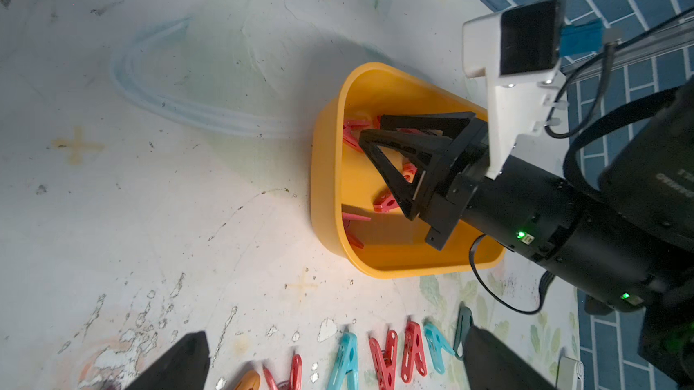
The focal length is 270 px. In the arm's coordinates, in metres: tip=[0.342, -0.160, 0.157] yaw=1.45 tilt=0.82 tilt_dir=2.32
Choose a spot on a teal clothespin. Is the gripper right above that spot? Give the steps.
Teal clothespin: pixel (345, 368)
Where the gripper would land: (231, 267)
Gap right in the picture ≈ 0.100 m
Gap up in the picture ≈ -0.093 m
Picture right, in the arm's axes = (cos(yaw), sin(yaw)) = (cos(1.45), sin(1.45)) = (0.121, 0.993)
Picture up, in the arm's axes = (-sin(yaw), cos(yaw)) = (-0.993, 0.121)
Move = gap right × picture right + gap up × picture up = 0.100 × (0.121, 0.993) + (-0.093) × (-0.993, 0.121) = (0.104, 0.088) m
Goal = tip + move = (0.342, -0.160) + (0.104, 0.088) = (0.446, -0.072) m
Length of the move = √(0.104² + 0.088²) = 0.136 m
Lined up (within 0.02 m)? 0.136 ≥ 0.02, so no
